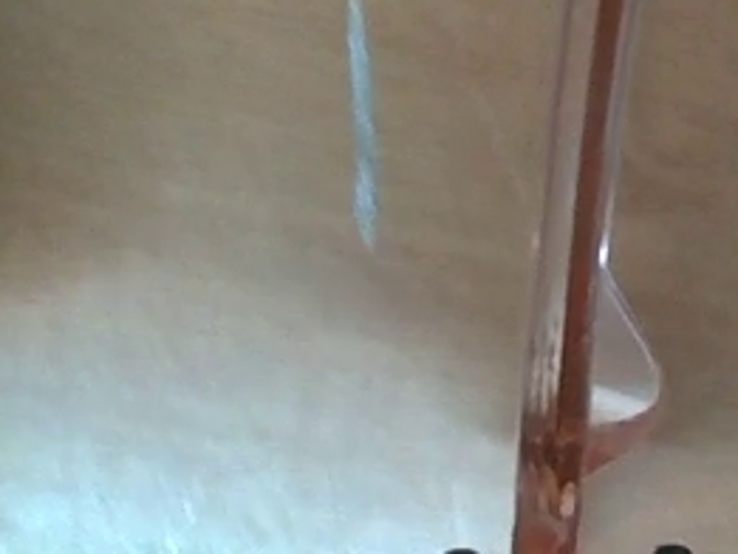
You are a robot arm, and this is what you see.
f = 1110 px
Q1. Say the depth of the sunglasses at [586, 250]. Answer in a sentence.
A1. That's 103 mm.

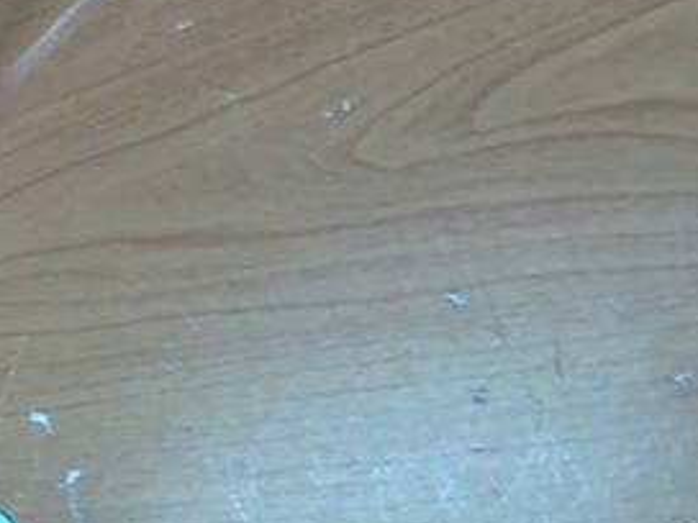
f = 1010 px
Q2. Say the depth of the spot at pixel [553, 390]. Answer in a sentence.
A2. That's 224 mm.

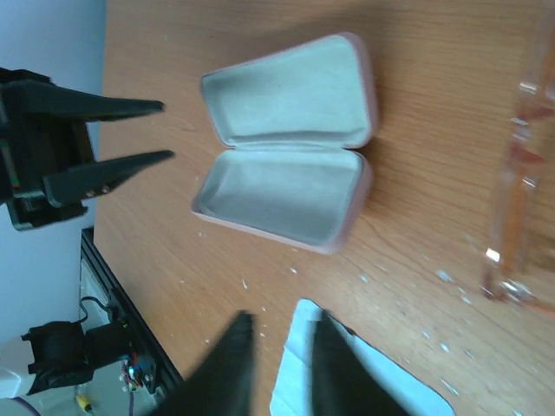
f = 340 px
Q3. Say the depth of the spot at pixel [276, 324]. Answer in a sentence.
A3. That's 312 mm.

